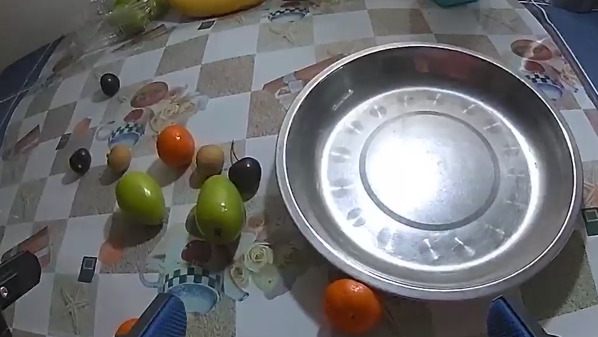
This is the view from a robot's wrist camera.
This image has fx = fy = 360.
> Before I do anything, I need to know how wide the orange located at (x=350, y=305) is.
approximately 3.4 cm
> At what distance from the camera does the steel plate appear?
approximately 27.6 cm
